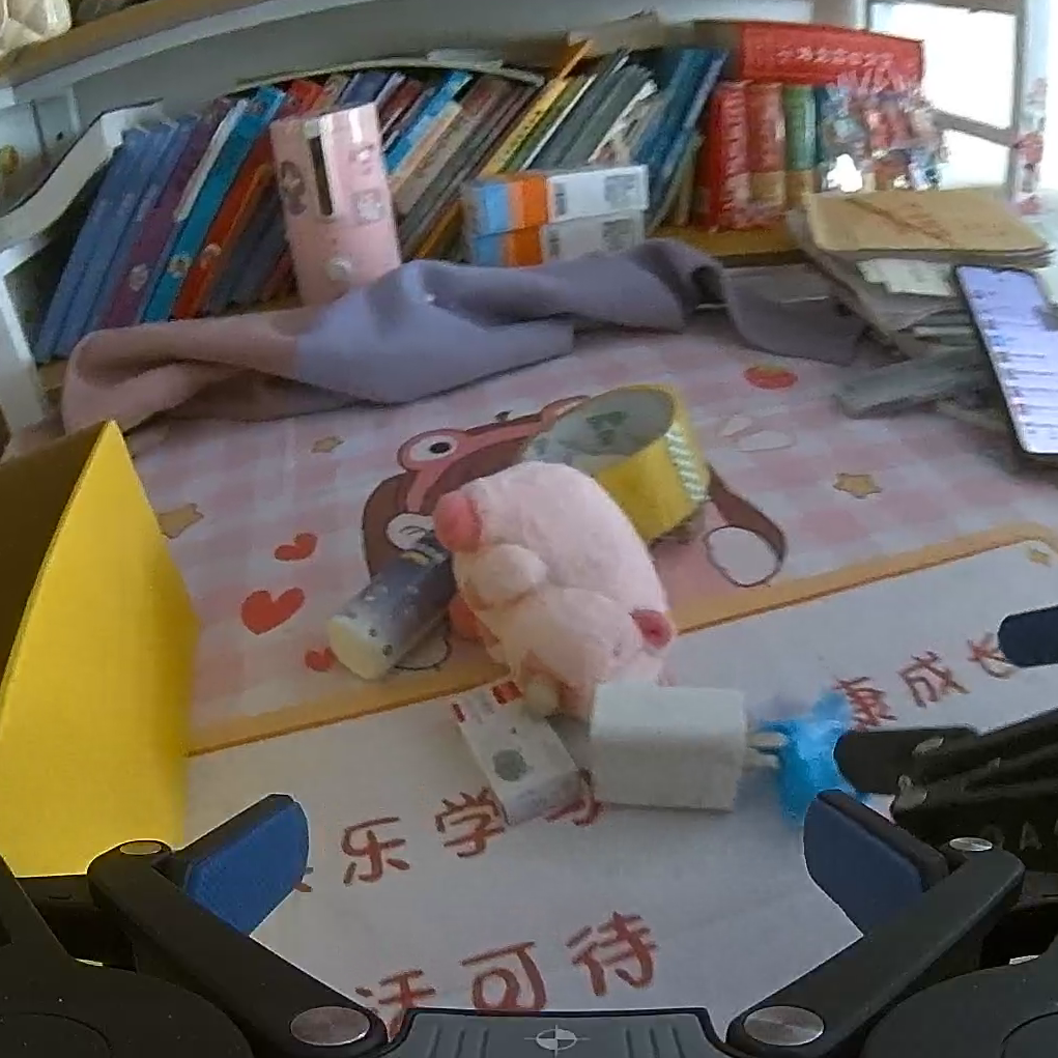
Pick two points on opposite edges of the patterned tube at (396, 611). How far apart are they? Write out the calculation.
True size ≈ 3.4 cm
Edges: (370, 579), (421, 642)
Size in the image = √((421 - 370)² + (642 - 579)²) = 81 px
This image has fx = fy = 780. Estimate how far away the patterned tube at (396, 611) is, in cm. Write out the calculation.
Depth = focal length · true size / size in the image = 780 · 3.4 / 81 = 32.7 cm
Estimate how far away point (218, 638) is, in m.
0.352
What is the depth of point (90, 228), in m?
0.515
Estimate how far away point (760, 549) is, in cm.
37.2
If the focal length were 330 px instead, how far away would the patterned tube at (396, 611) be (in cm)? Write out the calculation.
Depth = focal length · true size / size in the image = 330 · 3.4 / 81 = 13.9 cm
